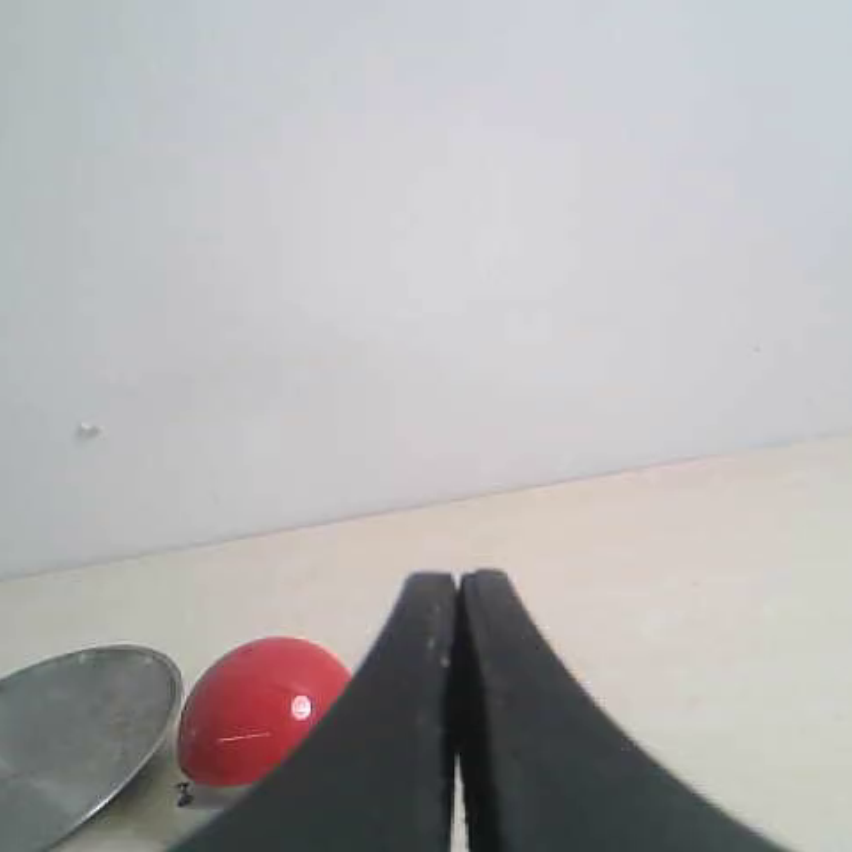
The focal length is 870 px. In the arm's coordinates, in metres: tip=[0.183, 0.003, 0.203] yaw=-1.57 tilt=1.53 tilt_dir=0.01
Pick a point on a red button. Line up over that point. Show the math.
Red button: at (258, 712)
Going straight down, the gripper lands: below the picture
Gap right in the picture ≈ -0.136 m
Gap up in the picture ≈ 0.224 m
Picture right, in the arm's axes = (cos(yaw), sin(yaw)) = (cos(-1.57), sin(-1.57)) = (0.001, -1.000)
Picture up, in the arm's axes = (-sin(yaw), cos(yaw)) = (1.000, 0.001)
Move = gap right × picture right + gap up × picture up = -0.136 × (0.001, -1.000) + 0.224 × (1.000, 0.001) = (0.224, 0.136) m
Target = tip + move = (0.183, 0.003) + (0.224, 0.136) = (0.407, 0.139) m
Length of the move = √(0.224² + 0.136²) = 0.262 m
Lined up before the move (within 0.02 m)? 0.262 ≥ 0.02, so no
